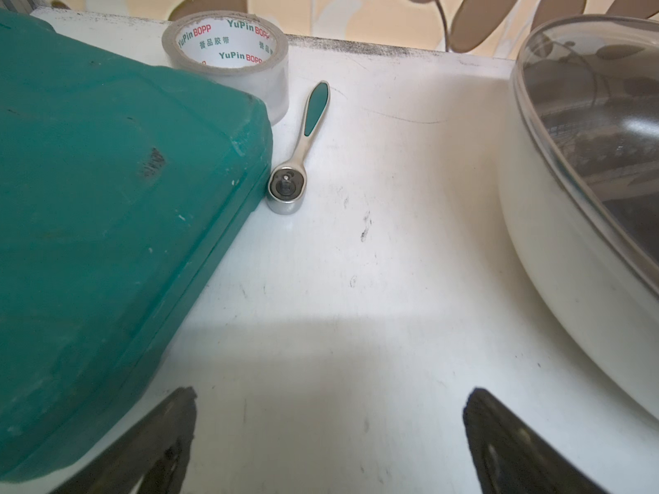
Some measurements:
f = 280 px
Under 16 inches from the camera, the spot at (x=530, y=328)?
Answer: yep
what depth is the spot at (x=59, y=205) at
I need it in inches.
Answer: 4.5 inches
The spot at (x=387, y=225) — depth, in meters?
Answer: 0.198 meters
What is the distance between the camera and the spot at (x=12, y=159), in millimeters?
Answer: 123 millimeters
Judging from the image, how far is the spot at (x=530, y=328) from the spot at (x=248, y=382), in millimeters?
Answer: 169 millimeters
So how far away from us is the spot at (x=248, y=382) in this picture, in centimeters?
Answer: 13.8 centimeters
